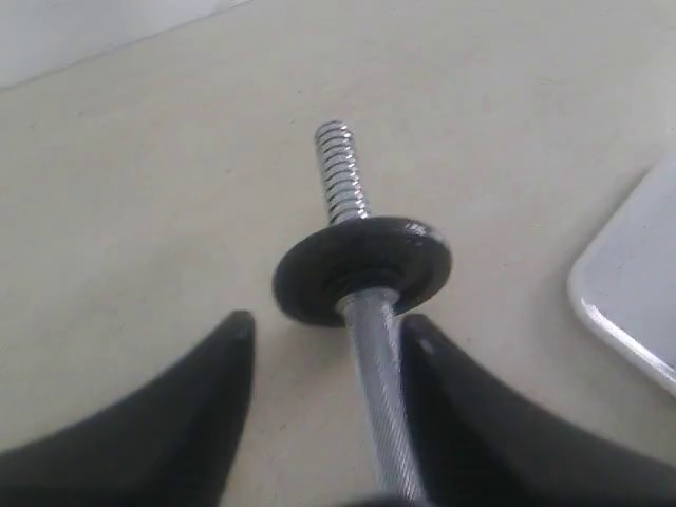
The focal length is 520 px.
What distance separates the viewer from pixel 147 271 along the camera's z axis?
0.31 m

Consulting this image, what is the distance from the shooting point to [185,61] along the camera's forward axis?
0.42 m

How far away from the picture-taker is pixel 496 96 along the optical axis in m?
0.42

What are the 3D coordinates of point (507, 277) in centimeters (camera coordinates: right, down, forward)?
(10.7, 2.9, 32.6)

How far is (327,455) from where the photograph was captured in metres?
0.26

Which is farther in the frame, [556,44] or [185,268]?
[556,44]

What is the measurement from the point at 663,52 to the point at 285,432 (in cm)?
44.4

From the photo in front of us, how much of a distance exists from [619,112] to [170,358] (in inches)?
14.73

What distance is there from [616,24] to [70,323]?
1.642ft

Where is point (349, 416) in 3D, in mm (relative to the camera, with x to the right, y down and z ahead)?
(7, 99, 276)

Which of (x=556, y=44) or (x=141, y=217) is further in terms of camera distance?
(x=556, y=44)

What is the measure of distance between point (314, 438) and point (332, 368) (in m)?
0.04

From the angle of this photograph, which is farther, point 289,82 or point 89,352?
point 289,82

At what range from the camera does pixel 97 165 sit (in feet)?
1.16

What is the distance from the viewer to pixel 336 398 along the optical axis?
0.28 metres

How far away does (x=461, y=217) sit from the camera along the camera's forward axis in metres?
0.35

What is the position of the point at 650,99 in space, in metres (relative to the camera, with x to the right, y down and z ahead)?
(0.252, -0.104, 0.421)

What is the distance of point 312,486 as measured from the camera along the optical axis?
0.840 ft

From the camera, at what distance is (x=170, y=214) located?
335mm

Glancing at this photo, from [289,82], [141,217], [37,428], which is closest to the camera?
[37,428]

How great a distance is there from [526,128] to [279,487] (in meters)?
0.30

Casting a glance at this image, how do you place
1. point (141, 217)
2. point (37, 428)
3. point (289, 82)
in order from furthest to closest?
point (289, 82)
point (141, 217)
point (37, 428)
